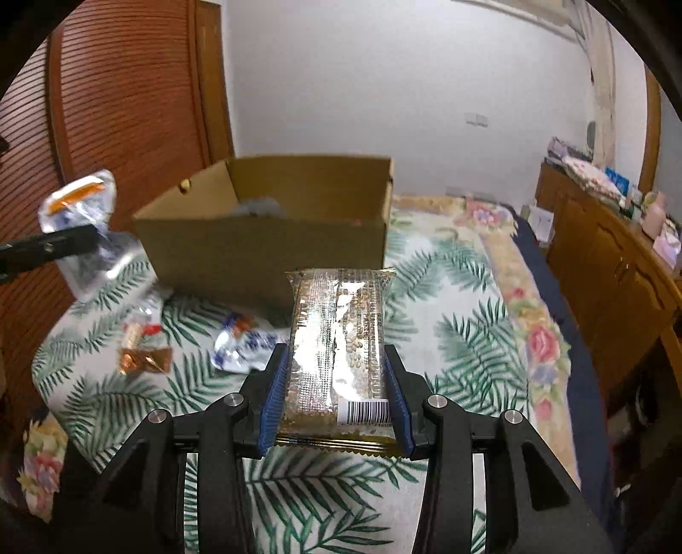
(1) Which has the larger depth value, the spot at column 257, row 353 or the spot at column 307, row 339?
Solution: The spot at column 257, row 353.
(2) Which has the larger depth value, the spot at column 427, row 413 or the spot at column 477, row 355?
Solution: The spot at column 477, row 355.
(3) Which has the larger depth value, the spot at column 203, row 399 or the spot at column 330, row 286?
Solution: The spot at column 203, row 399.
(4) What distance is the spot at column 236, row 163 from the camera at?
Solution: ~42.6 centimeters.
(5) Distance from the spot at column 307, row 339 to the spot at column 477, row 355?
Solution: ~20.8 centimeters.
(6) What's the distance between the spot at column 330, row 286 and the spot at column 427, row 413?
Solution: ~8.1 centimeters.
